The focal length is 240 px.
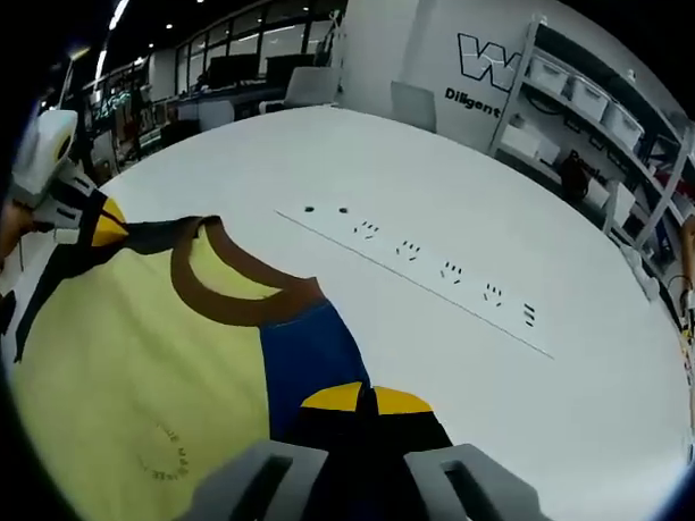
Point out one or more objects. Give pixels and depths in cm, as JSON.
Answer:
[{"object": "pale strip", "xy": [421, 276], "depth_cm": 18.4}]

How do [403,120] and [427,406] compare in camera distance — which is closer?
[427,406]

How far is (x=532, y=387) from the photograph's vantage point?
0.380 ft

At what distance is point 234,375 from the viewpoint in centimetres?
10.8

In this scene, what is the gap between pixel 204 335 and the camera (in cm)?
12.3

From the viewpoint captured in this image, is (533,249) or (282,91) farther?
(282,91)

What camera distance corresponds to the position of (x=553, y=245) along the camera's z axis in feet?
0.88

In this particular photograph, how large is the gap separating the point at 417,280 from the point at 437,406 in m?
0.10

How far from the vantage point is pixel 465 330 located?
0.493ft

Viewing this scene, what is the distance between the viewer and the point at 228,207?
227 millimetres

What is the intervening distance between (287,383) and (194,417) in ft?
0.20

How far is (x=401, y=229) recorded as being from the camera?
0.23 meters

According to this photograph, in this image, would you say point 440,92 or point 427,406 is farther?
point 440,92

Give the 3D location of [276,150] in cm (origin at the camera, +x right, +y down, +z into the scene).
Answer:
(-11.9, -18.3, 35.6)

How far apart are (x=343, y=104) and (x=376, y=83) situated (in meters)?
0.39

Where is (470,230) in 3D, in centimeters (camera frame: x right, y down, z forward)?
(13.9, -3.5, 24.5)

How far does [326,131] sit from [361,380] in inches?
19.87

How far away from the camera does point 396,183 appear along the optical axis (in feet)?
0.99
